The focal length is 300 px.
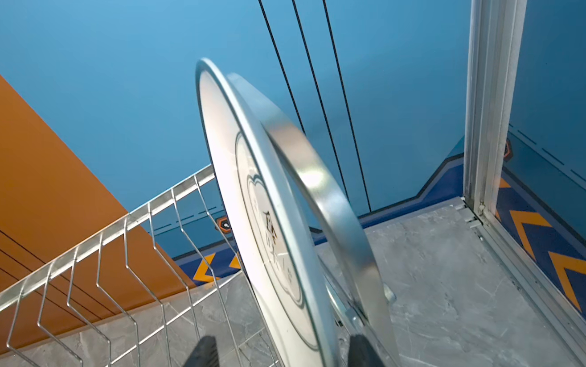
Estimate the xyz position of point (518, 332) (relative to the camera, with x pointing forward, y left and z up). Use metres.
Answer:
(0.398, -0.295, -0.181)

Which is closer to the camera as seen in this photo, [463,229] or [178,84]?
[178,84]

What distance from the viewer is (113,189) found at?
474mm

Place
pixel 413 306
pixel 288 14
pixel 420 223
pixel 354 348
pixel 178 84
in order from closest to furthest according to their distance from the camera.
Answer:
1. pixel 354 348
2. pixel 288 14
3. pixel 178 84
4. pixel 413 306
5. pixel 420 223

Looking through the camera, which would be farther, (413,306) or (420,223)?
(420,223)

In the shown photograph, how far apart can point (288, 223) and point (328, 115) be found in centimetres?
38.1

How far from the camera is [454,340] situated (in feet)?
1.359

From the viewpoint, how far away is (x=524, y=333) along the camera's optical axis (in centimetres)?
39.6

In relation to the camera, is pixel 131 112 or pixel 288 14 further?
pixel 131 112

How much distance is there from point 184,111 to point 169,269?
0.336 meters

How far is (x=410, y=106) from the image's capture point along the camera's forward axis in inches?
18.24

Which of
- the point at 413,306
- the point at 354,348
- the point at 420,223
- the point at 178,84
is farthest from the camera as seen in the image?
the point at 420,223

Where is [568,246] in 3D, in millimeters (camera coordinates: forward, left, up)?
(412, -373, -80)

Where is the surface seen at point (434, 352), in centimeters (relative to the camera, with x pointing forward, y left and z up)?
(41.3, -19.2, -21.4)

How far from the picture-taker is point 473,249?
0.493 m

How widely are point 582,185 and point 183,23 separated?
0.502 meters

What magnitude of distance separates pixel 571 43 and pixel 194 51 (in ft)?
1.362

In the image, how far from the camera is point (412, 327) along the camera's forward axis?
44.2 centimetres

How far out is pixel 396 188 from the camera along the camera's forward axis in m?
0.563

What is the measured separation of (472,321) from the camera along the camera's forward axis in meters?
0.423

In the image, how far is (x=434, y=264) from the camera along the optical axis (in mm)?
496

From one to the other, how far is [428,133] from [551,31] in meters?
0.196

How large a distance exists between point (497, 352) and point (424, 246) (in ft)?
0.555
